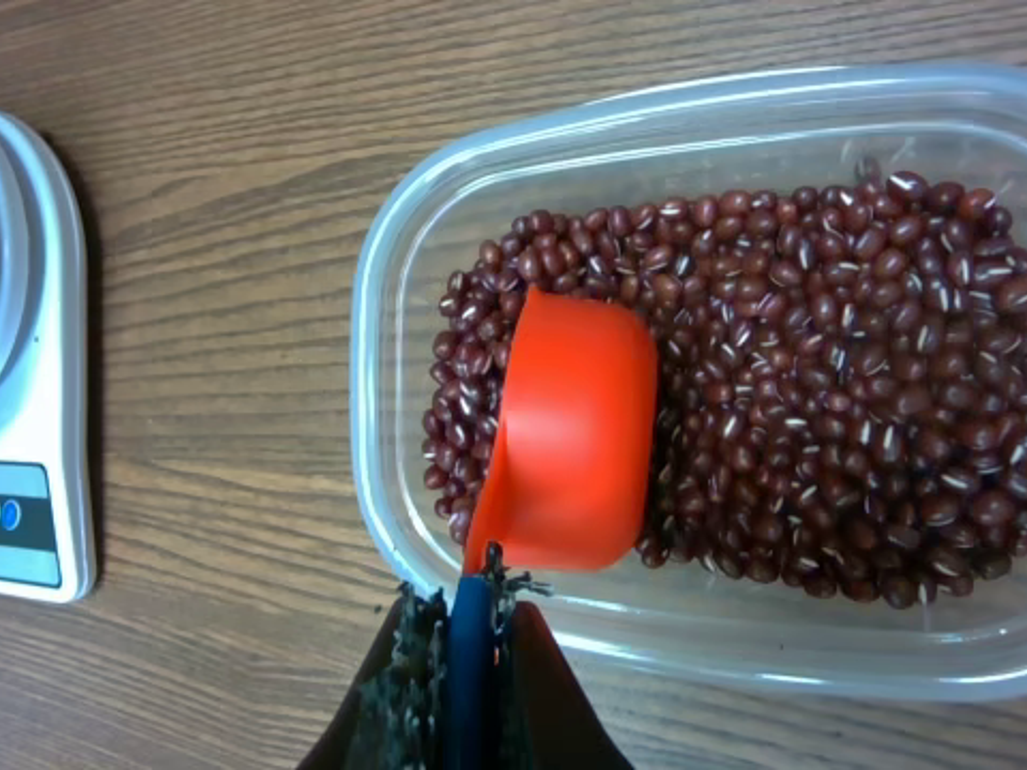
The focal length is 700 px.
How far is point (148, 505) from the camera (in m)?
0.296
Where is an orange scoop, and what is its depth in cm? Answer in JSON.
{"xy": [563, 493], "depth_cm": 13.6}
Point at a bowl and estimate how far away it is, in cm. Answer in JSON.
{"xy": [991, 127], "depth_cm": 12.3}
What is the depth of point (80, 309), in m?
0.296
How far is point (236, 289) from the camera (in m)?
0.277
